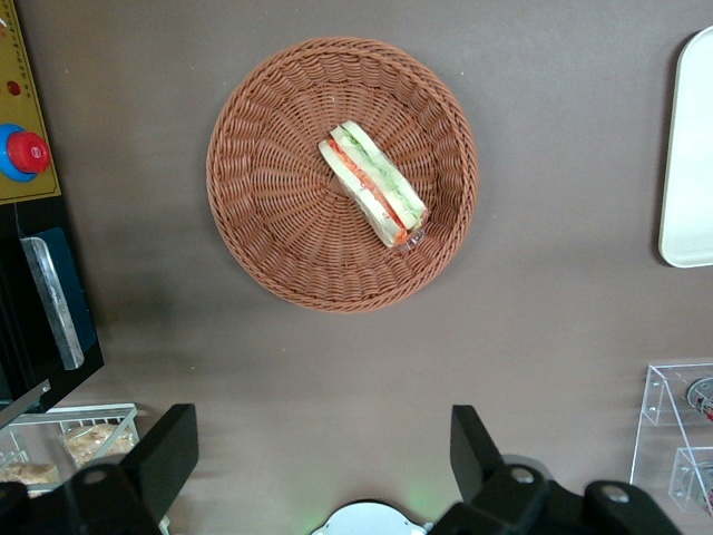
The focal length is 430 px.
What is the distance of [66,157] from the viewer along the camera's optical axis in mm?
519

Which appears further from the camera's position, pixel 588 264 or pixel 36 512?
pixel 588 264

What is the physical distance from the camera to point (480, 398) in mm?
611

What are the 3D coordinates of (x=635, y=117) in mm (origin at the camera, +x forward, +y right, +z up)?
(484, 311, 176)

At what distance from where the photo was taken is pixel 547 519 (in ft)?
0.318

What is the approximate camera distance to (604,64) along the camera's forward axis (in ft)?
1.533

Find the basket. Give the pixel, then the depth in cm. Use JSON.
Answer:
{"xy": [255, 222], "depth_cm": 52.5}

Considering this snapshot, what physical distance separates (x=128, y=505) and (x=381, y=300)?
42.6 centimetres

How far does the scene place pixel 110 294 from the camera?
57.6 centimetres

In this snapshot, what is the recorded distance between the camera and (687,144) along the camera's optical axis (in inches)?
19.07

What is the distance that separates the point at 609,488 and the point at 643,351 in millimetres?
585

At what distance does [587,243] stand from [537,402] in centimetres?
23.6

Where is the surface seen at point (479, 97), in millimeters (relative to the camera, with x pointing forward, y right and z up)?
(483, 135, 197)

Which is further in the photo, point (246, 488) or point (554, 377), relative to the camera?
point (246, 488)

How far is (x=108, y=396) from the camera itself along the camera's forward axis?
2.066 ft

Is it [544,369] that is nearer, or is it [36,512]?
[36,512]

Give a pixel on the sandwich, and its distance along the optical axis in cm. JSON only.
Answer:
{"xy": [374, 184], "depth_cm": 43.1}

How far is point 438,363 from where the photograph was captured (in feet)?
1.954

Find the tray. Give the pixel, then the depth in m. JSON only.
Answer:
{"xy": [691, 155], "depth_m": 0.488}

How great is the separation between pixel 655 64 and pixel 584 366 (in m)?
0.375
